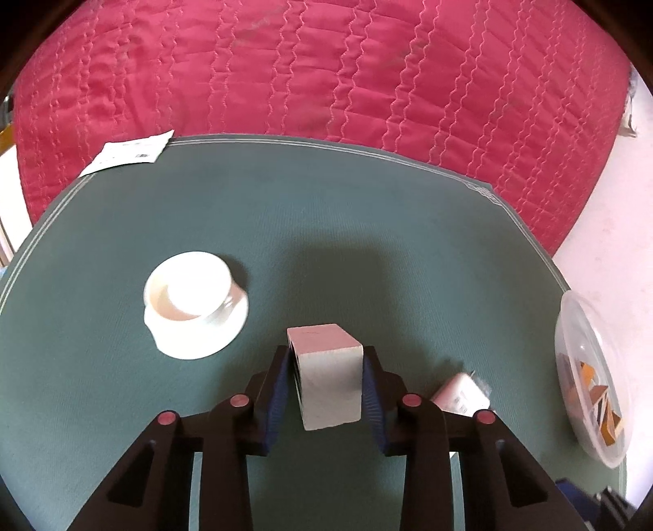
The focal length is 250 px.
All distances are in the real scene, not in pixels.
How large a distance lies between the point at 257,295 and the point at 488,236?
11.68 inches

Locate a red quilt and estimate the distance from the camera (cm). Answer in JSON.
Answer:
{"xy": [327, 74], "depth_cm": 28.5}

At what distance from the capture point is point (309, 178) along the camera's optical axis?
0.864ft

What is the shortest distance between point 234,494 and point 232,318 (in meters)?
0.10

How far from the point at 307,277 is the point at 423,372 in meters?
0.10

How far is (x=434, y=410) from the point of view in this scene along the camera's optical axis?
0.221 feet

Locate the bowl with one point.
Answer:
(571, 326)

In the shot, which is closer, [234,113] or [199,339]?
[199,339]

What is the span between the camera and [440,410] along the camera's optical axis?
6.7 centimetres

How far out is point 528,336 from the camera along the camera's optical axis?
17.8cm

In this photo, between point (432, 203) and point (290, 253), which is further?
point (432, 203)

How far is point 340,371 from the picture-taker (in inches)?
3.99

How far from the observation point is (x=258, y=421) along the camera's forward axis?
0.07 meters

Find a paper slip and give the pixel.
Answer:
(128, 155)

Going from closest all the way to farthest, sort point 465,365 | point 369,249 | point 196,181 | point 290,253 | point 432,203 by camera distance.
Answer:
point 465,365 < point 290,253 < point 369,249 < point 196,181 < point 432,203

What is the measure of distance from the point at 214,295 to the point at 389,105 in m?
0.41

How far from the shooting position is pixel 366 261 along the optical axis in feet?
0.63

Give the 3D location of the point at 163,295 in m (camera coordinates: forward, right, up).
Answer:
(0.111, -0.085, -0.004)

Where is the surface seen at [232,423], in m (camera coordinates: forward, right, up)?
(0.063, -0.029, -0.041)

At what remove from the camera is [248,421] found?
0.07 metres

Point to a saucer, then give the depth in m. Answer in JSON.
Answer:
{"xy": [193, 341], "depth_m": 0.114}

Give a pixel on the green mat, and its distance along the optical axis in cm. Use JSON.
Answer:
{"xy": [367, 229], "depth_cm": 22.1}
